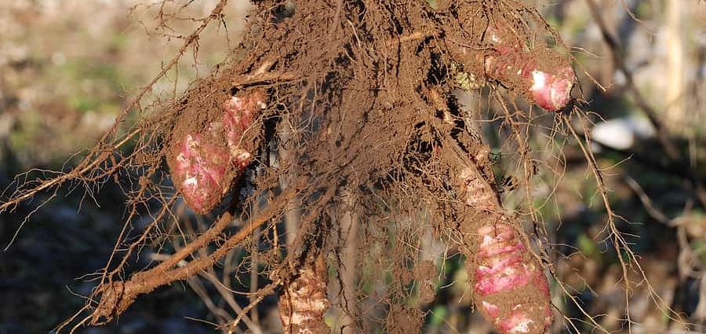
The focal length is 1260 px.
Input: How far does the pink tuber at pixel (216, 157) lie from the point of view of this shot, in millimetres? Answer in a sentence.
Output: The pink tuber at pixel (216, 157) lies at roughly 676 millimetres from the camera.
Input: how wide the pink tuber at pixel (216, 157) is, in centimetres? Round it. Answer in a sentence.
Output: A grasp on the pink tuber at pixel (216, 157) requires a jaw opening of about 4 centimetres.
